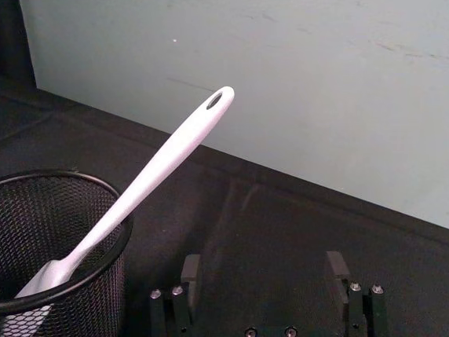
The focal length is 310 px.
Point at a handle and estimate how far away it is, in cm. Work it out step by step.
Pixel: (194, 129)
Edge pixels: (70, 261), (232, 89)
Span in pixels = sqrt((232 - 70)^2 + (261 - 89)^2) = 236 px
Physical span ≈ 10.9 cm
Distance = focal length * physical span / span in pixels = 310 * 10.9 / 236 = 14.3 cm
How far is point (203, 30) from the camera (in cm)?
64.9
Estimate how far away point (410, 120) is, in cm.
61.6
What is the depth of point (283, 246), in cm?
30.5
